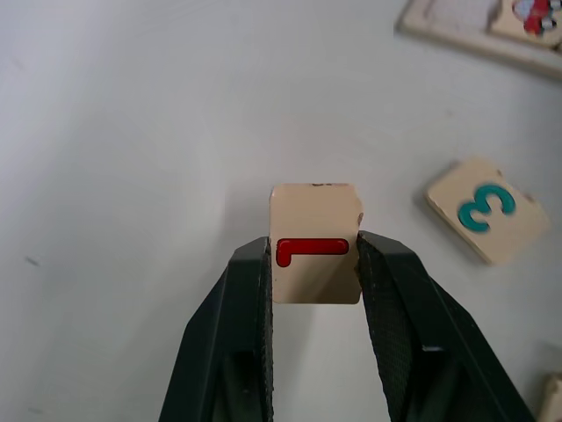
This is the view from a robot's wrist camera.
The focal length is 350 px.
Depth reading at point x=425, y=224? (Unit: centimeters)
Around 12.8cm
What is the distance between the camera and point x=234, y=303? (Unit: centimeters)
Around 6.8cm
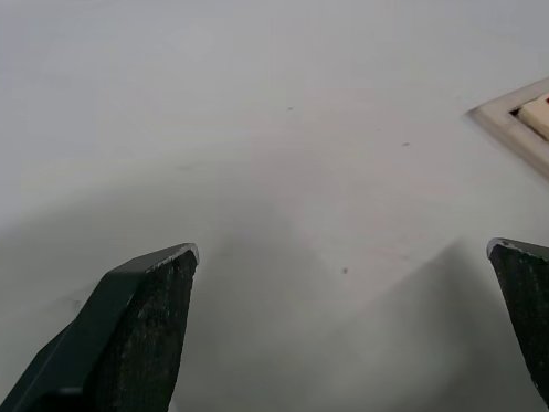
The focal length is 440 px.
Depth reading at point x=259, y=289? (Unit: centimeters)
Around 10.5cm
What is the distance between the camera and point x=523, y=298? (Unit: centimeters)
Around 8.4cm
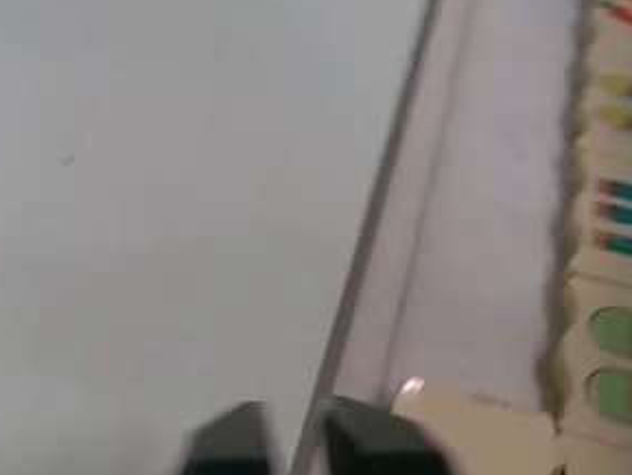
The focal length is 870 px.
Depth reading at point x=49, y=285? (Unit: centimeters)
Around 15.8cm
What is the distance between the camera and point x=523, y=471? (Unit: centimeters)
Around 14.0cm
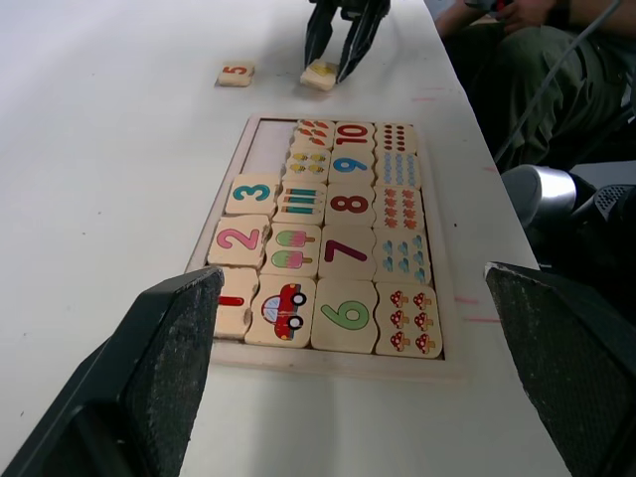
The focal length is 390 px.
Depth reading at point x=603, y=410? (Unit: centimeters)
Around 6.2cm
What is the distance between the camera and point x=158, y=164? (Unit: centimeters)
Around 25.7cm
